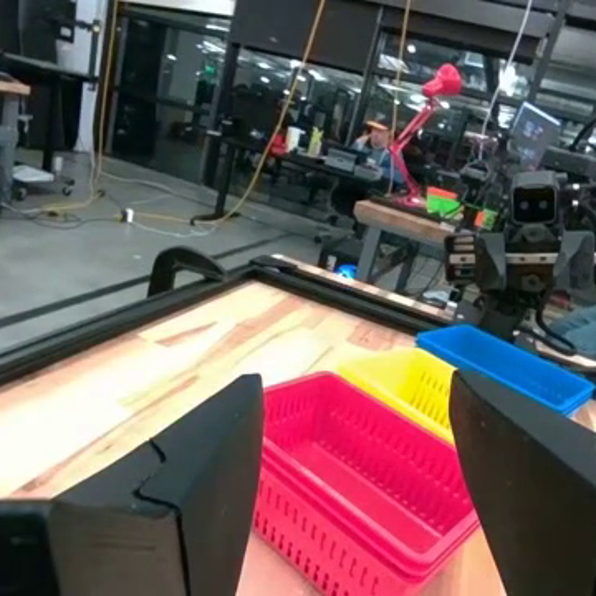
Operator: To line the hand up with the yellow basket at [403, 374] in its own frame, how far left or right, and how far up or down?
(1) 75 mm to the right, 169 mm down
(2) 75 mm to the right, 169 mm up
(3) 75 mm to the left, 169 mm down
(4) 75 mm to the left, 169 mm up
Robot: 1
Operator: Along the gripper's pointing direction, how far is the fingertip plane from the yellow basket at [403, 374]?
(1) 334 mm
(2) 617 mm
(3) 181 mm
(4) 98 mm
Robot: 1
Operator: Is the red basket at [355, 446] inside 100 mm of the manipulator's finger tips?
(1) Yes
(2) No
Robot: 2
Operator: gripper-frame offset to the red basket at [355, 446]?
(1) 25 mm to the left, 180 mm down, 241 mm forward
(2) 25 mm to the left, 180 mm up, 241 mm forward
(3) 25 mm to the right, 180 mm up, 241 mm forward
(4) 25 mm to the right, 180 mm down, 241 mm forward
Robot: 4
